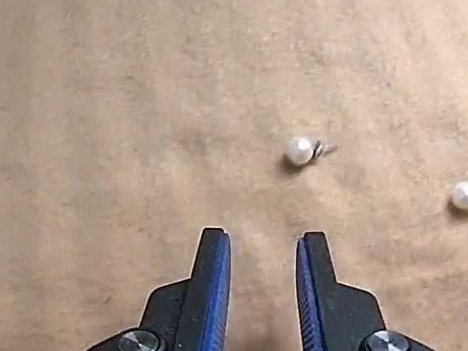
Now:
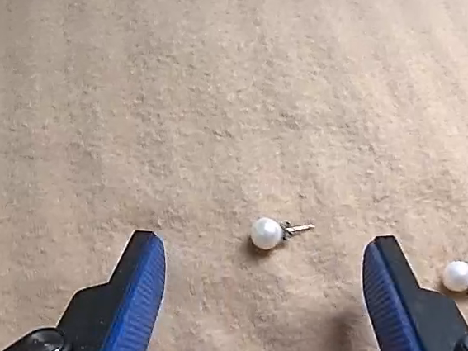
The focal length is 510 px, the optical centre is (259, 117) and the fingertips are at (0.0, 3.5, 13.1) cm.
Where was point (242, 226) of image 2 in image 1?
[278, 145]
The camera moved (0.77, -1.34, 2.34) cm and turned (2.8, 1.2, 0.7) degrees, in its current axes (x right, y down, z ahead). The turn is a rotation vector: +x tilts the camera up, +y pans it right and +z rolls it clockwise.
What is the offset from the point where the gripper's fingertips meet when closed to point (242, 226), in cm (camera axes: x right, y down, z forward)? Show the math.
Same point in image 1: (278, 145)
Lens distortion: small
With the camera's turn undone = (278, 145) rotated by (-2.8, -1.2, -0.7) degrees = (268, 170)
Parallax in y = 170 − 226 = -56 px
Pixels from centre = 170 − 117 = 53 px
Depth = (focal length × move down − pixels from centre × move ahead) / parallax = (510 × (-1.34) − 53 × 2.34) / (-56) = (-683.4 − 124.02) / (-56) = -807.42 / (-56) = 14.4 cm
Right of the camera = (x − centre x) × depth / focal length = (242 − 259) × 14.4 / 510 = -0.5 cm
Down from the camera = (y − centre y) × depth / focal length = (226 − 117) × 14.4 / 510 = 3.1 cm
Offset = (right, down, depth) − fingertips = (-0.5, 3.1, 14.4) − (0.0, 3.5, 13.1) = (-0.5, -0.4, 1.3) cm
Is that point where the fingertips would close? maybe
